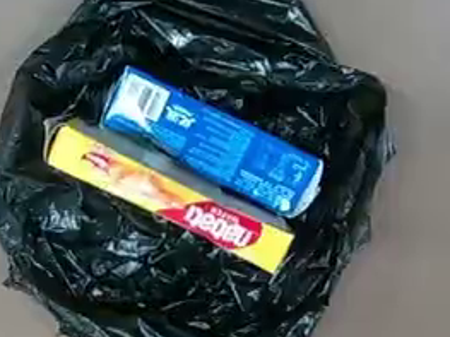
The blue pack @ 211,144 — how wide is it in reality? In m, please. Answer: Roughly 0.051 m.
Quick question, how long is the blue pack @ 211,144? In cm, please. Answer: 18.5 cm, roughly.
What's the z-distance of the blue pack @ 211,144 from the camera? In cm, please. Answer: 53.3 cm from the camera.
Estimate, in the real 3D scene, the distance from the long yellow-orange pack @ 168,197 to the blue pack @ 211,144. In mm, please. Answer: Looks like 58 mm.
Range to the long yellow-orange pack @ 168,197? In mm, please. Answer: Depth: 508 mm.
